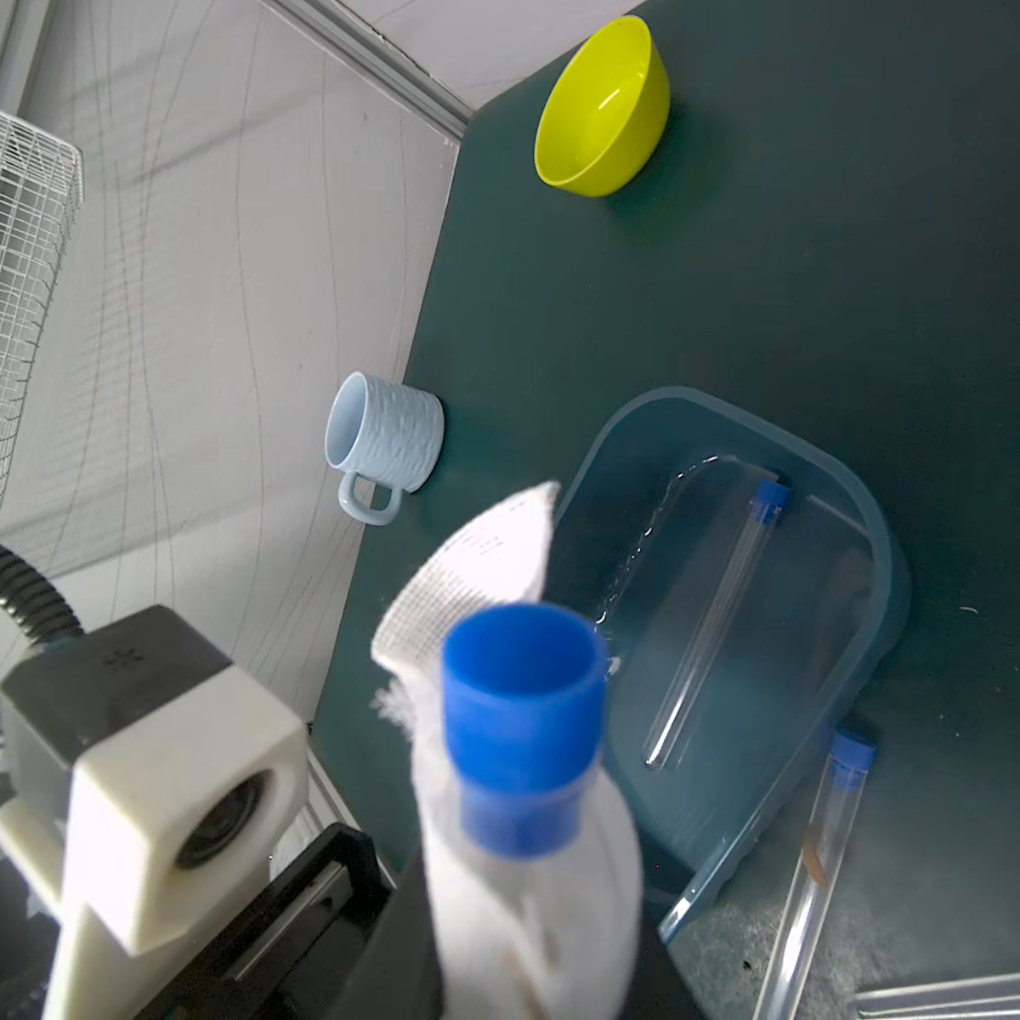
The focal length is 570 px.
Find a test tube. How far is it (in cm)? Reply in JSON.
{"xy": [769, 497], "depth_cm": 29.9}
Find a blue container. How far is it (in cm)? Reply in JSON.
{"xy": [678, 461], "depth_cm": 34.0}
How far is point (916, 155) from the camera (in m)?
0.29
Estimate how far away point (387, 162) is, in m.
0.67
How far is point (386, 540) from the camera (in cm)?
61.7
